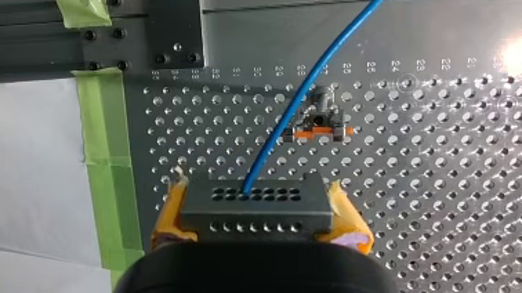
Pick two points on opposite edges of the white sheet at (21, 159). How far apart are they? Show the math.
Real size ~ 19.3 cm
Endpoints: (17, 83), (28, 252)
Size in pixels = sqrt((28 - 17)**2 + (252 - 83)**2) = 169 px
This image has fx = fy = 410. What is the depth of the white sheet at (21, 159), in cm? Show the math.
Distance = focal length * real size / size in pixels = 410 * 19.3 / 169 = 46.8 cm
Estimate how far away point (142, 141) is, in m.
0.418
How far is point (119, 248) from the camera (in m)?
0.451
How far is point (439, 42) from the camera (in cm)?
34.7
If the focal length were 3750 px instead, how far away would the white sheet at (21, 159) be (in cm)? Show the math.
Distance = focal length * real size / size in pixels = 3750 * 19.3 / 169 = 428.3 cm
